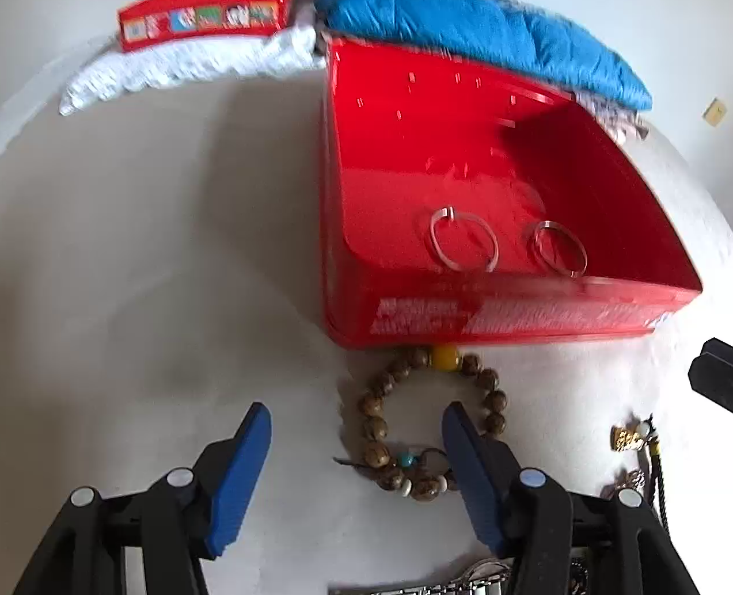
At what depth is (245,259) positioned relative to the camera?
18.7 cm

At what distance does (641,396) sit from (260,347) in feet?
0.818

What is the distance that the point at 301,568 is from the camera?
11.5cm

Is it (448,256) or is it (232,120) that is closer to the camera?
(448,256)

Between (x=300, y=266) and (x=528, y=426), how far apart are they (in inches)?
5.93

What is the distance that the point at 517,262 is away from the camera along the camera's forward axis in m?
0.221

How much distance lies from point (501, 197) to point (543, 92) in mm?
139

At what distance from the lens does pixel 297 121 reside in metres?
0.265

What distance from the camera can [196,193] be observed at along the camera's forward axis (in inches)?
8.19

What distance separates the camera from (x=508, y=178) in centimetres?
27.4

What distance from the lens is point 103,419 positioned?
129 millimetres

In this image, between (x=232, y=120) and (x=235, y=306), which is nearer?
(x=235, y=306)

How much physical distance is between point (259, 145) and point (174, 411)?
195 mm

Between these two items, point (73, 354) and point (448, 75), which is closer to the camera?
point (73, 354)

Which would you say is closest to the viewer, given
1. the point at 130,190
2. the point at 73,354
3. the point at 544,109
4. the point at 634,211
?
the point at 73,354

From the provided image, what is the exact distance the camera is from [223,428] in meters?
0.140

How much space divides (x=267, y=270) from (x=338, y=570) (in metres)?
0.153

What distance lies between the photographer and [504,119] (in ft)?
0.991

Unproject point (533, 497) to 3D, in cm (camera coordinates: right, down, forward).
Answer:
(3.9, 4.5, 6.5)

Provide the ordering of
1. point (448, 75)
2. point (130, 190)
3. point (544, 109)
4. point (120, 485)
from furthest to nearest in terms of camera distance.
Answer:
point (544, 109), point (448, 75), point (130, 190), point (120, 485)

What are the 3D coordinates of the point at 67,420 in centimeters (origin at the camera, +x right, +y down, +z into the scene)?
(-15.1, 5.9, 12.3)

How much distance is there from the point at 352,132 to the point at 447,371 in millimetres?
204

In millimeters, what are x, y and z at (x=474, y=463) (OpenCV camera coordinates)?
(29, 44, 84)
